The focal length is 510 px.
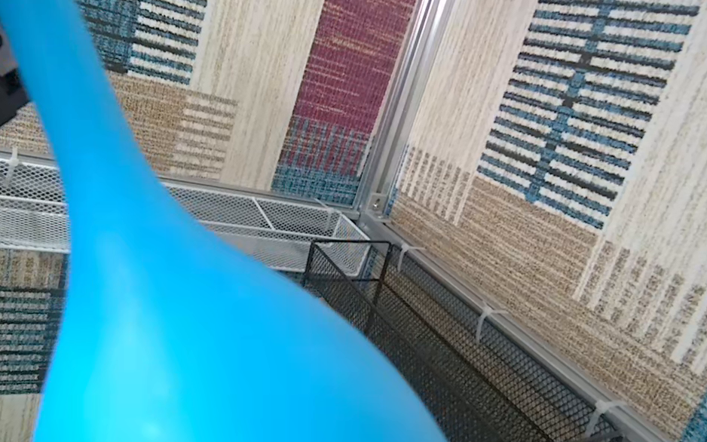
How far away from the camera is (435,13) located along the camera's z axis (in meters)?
0.678

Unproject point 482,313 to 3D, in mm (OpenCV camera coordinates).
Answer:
(128, 88, 552)

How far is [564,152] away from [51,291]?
0.585m

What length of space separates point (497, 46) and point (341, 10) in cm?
18.7

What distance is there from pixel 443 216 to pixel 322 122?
7.60 inches

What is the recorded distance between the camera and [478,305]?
56.0 cm

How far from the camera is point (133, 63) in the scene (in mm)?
518

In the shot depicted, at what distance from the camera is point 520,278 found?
0.572 m

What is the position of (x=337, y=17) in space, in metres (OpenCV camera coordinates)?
(-0.024, -0.235, 0.631)

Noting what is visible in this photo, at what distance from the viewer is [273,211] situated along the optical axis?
2.154 ft

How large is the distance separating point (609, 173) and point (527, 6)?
197 millimetres

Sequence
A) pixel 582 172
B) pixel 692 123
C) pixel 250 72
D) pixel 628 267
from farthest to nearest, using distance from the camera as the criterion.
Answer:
1. pixel 250 72
2. pixel 582 172
3. pixel 628 267
4. pixel 692 123

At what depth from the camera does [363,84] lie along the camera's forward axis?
690mm

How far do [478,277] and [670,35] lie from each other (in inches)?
11.00

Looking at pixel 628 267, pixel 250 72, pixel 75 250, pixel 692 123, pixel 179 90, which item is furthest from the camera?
pixel 250 72

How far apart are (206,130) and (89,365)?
56.2 centimetres

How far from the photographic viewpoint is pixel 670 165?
464 mm

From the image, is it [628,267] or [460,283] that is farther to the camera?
[460,283]

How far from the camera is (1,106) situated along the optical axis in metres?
0.136

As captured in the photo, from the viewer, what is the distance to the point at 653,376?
0.470 meters

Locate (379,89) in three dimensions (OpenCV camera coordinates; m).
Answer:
(0.030, -0.168, 0.706)

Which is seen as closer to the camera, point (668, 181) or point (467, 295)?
point (668, 181)

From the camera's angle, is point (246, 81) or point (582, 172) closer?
point (582, 172)
